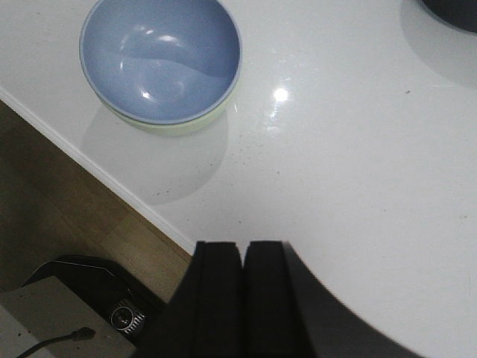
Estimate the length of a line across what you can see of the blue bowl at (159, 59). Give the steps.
True size ≈ 13.1 cm
Opposite edges: (81, 63), (239, 63)
Size in the image = 239 − 81 = 158 px
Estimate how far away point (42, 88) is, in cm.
37.9
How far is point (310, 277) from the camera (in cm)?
9.3
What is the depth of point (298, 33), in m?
0.415
